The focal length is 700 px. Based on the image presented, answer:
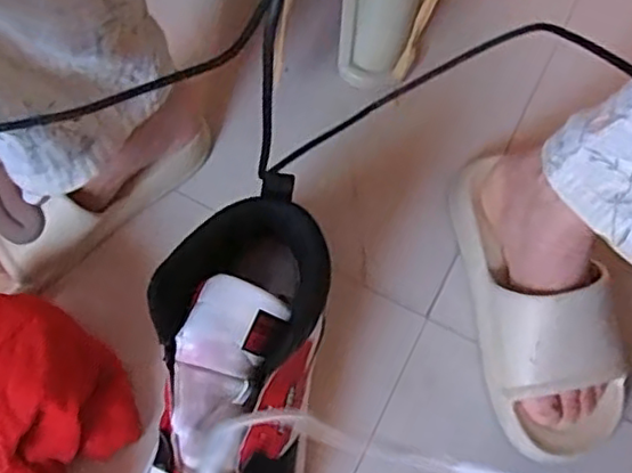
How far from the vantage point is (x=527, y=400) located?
540 mm

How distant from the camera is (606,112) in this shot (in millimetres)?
479

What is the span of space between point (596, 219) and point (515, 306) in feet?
0.311

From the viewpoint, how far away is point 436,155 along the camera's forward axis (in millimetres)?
649

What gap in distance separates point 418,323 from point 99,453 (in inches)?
10.90

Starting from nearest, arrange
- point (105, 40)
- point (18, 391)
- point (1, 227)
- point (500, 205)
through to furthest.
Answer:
point (105, 40), point (18, 391), point (1, 227), point (500, 205)

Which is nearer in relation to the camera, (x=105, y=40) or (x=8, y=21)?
(x=8, y=21)

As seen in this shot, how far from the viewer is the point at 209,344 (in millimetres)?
454

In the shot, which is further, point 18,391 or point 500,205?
point 500,205

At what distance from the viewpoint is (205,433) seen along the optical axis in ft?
1.459

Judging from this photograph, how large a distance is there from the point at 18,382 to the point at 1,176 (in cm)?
16.8

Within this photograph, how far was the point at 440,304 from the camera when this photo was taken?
602 millimetres

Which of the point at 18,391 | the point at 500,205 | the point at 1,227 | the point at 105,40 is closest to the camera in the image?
the point at 105,40

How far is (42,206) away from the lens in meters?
0.511

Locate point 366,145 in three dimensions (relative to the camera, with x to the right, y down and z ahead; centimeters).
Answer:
(4.3, -8.0, 64.6)

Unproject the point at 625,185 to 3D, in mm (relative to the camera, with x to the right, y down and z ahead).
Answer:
(197, -31, 482)

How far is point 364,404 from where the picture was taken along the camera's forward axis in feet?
1.864

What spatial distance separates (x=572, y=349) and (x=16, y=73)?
0.427 meters

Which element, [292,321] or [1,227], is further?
[1,227]

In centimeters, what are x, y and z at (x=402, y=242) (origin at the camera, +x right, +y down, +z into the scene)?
(7.2, 0.7, 62.4)

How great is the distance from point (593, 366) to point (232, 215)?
296mm

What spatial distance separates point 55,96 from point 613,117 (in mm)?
346

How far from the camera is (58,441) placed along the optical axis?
18.73 inches
